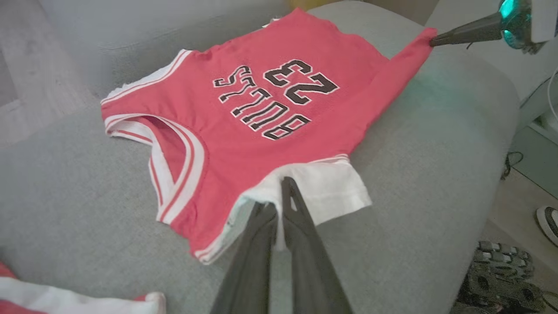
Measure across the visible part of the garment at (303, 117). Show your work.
Real size ~ 34.8 cm
Edge pixels: (151, 172), (410, 79)
Size in the image = sqrt((410 - 151)**2 + (172 - 79)**2) = 275 px
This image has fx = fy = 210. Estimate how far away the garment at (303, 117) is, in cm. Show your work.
Depth = focal length * real size / size in the image = 210 * 34.8 / 275 = 26.6 cm
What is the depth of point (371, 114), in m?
0.258
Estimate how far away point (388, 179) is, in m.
0.261
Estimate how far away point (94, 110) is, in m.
0.284
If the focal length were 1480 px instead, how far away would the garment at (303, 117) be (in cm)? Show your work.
Depth = focal length * real size / size in the image = 1480 * 34.8 / 275 = 187.3 cm
